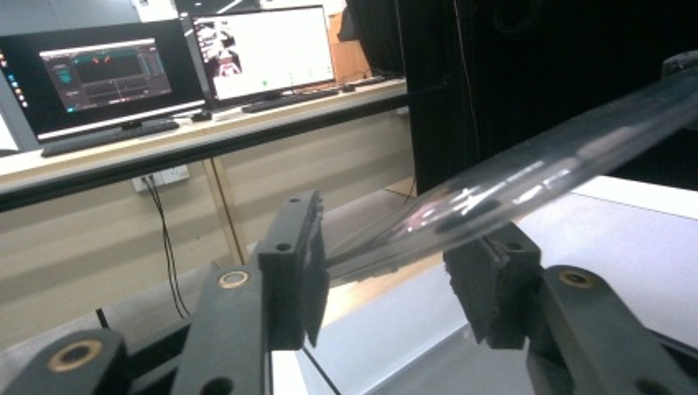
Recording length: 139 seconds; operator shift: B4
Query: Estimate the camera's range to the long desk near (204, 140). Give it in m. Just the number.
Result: 0.95
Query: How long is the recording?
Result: The recording is 139 seconds long.
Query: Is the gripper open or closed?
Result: Open, with a gap between the jaws
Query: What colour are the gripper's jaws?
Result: The gripper's jaws are dark grey.
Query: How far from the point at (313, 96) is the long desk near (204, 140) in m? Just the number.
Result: 0.75
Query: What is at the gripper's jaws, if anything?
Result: A clear, tube-like object
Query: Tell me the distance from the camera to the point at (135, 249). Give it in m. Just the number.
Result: 1.18
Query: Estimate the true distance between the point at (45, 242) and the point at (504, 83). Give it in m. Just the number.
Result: 1.60
